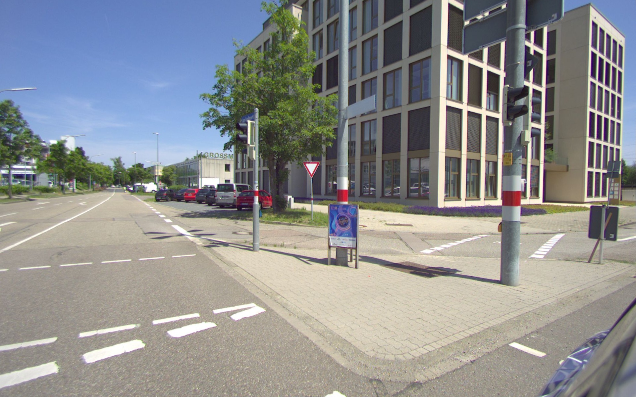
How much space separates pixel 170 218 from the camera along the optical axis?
17228 mm

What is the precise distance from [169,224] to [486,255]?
1239cm

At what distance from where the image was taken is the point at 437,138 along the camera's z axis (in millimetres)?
23113

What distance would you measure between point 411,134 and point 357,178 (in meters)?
6.72

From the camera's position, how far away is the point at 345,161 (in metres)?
31.6

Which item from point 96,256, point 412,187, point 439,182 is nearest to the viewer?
point 96,256

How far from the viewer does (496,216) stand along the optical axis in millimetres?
19706

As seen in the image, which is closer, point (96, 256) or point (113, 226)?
point (96, 256)

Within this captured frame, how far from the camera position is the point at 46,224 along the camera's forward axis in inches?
532

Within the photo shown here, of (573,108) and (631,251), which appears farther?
(573,108)

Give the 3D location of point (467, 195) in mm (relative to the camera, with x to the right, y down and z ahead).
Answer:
(12629, 54, 26986)

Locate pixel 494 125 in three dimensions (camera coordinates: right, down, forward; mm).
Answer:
(14960, -5538, 27237)

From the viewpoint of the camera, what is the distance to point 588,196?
1545 inches

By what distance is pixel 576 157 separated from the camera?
131ft

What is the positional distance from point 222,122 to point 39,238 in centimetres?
912

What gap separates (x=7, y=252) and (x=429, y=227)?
14216mm

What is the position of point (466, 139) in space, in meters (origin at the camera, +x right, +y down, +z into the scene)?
(11.53, -4.03, 24.77)

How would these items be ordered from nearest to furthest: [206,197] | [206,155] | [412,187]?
[412,187]
[206,197]
[206,155]

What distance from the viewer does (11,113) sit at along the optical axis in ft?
96.7

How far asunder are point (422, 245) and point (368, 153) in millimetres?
20386

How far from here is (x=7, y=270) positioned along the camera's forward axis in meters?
6.09

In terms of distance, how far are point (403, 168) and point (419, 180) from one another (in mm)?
1498

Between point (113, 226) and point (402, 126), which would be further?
point (402, 126)
